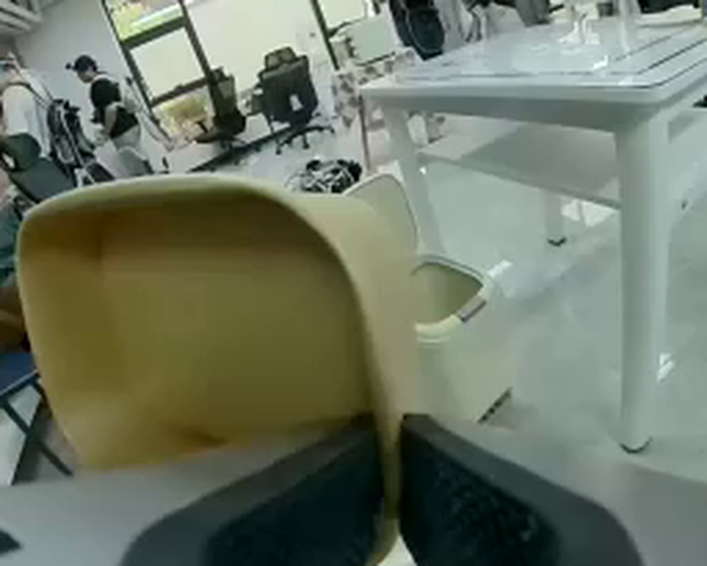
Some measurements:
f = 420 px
### In this picture, how far from the camera is pixel [175, 313] (mm)? Tell me briefly.
The camera is separated from pixel [175, 313] by 160 millimetres.

### Depth check: which is nearer the camera, pixel [64, 78] or pixel [17, 92]? Use a full sentence.
From the camera's viewpoint, the closer of pixel [64, 78] and pixel [17, 92] is pixel [17, 92].

### Is pixel [156, 89] nearer the camera than pixel [396, 109] is? Return a boolean.
False

### Going by depth from the camera, is pixel [457, 343] the nearer one relative to pixel [655, 175]? Return a boolean.
False

### Work out how far pixel [396, 109] is from pixel [156, 89]. (in mm) Tell me briefly.
Pixel [396, 109] and pixel [156, 89] are 5294 millimetres apart.

### How far off is pixel [175, 313] from pixel [457, 343] (mm)? Use a full sentence.
In the real scene, pixel [457, 343] and pixel [175, 313] are separated by 702 millimetres, point to point.

